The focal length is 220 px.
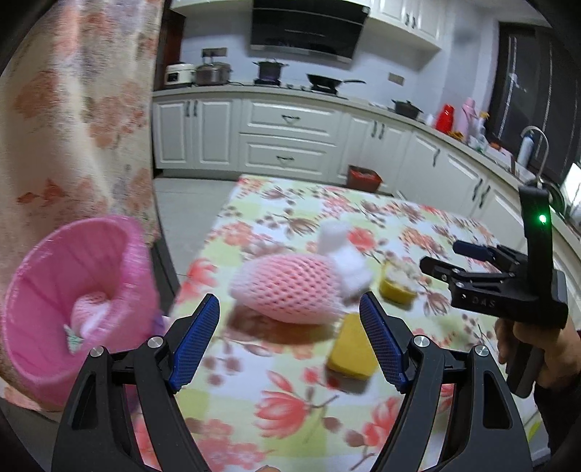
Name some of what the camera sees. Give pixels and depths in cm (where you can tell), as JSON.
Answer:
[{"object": "pink bin", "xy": [73, 312]}, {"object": "floral curtain", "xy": [80, 119]}, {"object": "floral tablecloth", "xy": [291, 407], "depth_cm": 16.9}, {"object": "pink foam fruit net", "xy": [291, 291]}]

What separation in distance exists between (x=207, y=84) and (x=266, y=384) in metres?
1.859

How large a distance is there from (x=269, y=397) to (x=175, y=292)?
0.763m

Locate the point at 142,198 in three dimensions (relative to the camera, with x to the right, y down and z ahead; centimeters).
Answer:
(-38.4, -10.9, 47.7)

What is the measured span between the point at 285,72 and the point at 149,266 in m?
2.067

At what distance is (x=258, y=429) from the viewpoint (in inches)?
5.79

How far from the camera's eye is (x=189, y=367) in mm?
74

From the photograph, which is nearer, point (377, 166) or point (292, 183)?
point (292, 183)

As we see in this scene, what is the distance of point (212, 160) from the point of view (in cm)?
162.3

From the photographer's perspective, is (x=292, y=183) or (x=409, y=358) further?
(x=292, y=183)

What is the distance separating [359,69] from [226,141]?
1.381 m

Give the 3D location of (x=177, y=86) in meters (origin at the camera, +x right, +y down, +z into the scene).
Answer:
(-0.906, -1.222, 1.292)

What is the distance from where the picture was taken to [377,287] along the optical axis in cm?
30.0

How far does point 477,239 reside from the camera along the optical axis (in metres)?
0.467

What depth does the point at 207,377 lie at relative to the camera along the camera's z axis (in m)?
0.179

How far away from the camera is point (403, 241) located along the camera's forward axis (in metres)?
0.395

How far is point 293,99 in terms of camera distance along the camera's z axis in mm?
1341
